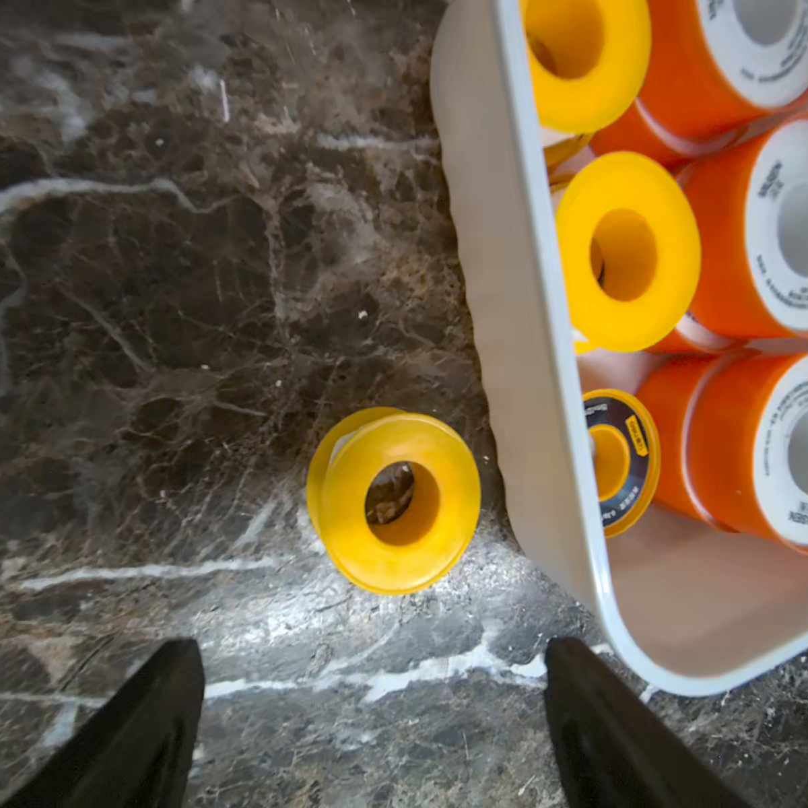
### Would a small move of the gripper to the camera's left take it farther from the orange-rimmed spool at column 794, row 425?
Options: no | yes
yes

### Which way should the camera turn, left or right, for the orange-rimmed spool at column 794, row 425 to leave the frame before whatever is at the centre of the current view does?
Options: left | right
left

### If you index the photo as a matrix with rows counted from the top, does the plain yellow spool at column 395, row 557 sit in an earlier row than the orange-rimmed spool at column 794, row 425?
Options: no | yes
no

### Reading the image line by line, starting at the top like a page of text, which of the orange-rimmed spool at column 794, row 425 or the plain yellow spool at column 395, row 557 comes earlier?
Options: the orange-rimmed spool | the plain yellow spool
the orange-rimmed spool

